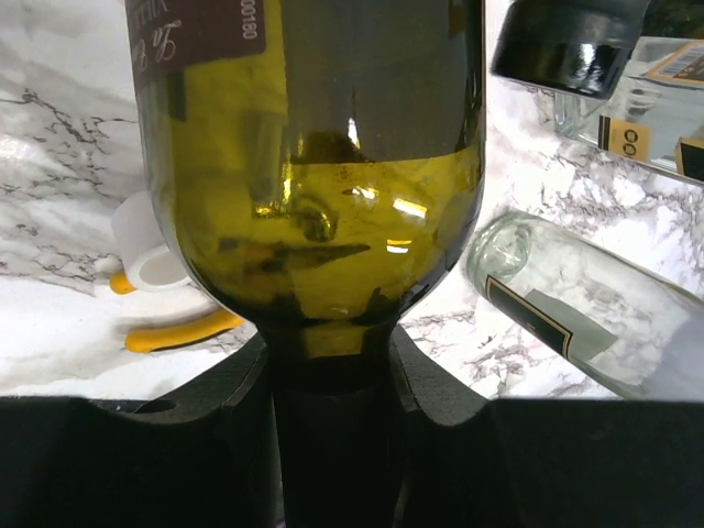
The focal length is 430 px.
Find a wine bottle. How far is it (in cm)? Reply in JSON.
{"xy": [622, 323], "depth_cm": 27.9}
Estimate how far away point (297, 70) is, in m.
0.065
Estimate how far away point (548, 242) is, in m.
0.335
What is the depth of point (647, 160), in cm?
28.7
